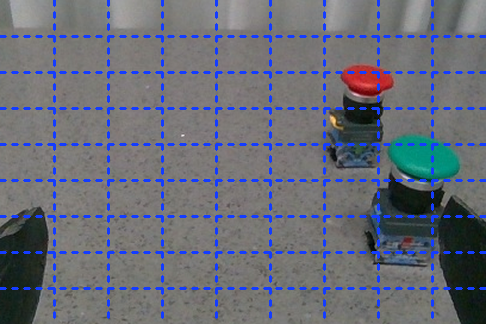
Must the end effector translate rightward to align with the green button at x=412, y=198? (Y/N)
Y

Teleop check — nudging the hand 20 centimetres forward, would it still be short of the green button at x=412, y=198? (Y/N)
N

